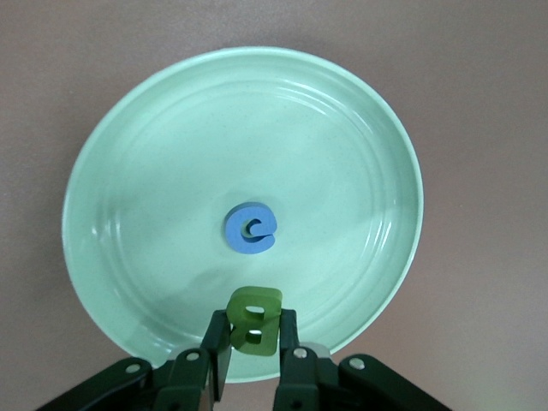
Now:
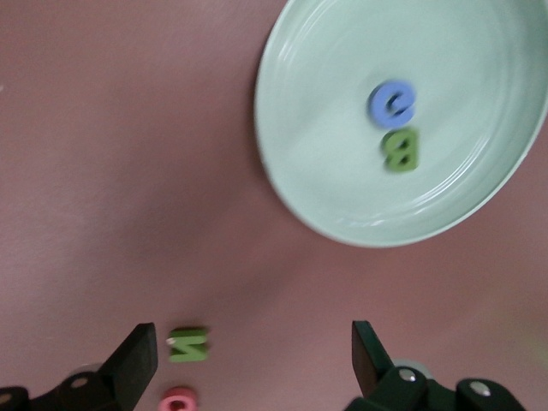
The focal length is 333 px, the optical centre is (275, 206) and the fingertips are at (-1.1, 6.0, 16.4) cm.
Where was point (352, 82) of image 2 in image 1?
[205, 198]
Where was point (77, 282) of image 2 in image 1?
out of view
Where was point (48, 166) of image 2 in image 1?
out of view
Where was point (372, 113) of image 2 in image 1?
[226, 235]
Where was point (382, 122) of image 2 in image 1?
[239, 244]
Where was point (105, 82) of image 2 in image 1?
out of view
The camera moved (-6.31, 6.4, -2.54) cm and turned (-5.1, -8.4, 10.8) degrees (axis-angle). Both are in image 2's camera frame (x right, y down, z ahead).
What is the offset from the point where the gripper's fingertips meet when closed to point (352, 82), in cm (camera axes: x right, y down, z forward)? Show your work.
In image 1: (205, 198)
Lens distortion: small
Corrected for the turn = (205, 198) rotated by (5.1, 8.4, -10.8) degrees = (251, 177)
Disparity in x = 251 − 352 = -101 px
Pixels from centre = 251 − 275 = -24 px
Depth = (focal length × move right − pixels from centre × move ahead) ÷ disparity = (333 × (-6.31) − (-24) × (-2.54)) ÷ (-101) = (-2101.23 − 60.96) ÷ (-101) = -2162.19 ÷ (-101) = 21.4 cm
Right of the camera = (x − centre x) × depth ÷ focal length = (352 − 275) × 21.4 ÷ 333 = 4.9 cm
Down from the camera = (y − centre y) × depth ÷ focal length = (82 − 206) × 21.4 ÷ 333 = -8.0 cm
From the fingertips = (right, down, depth) − fingertips = (4.9, -8.0, 21.4) − (-1.1, 6.0, 16.4) = (6.0, -14.0, 5.0) cm
Between the fingers? no
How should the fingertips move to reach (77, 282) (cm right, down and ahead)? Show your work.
In image 1: out of view, so can't triangulate
Estimated depth ≈ 25.5 cm
Right of the camera ≈ -15.4 cm
Down from the camera ≈ 5.8 cm
From the fingertips = (right, down, depth) − fingertips = (-15.4, 5.8, 25.5) − (-1.1, 6.0, 16.4) = (-14.3, -0.2, 9.1) cm
Between the fingers? no
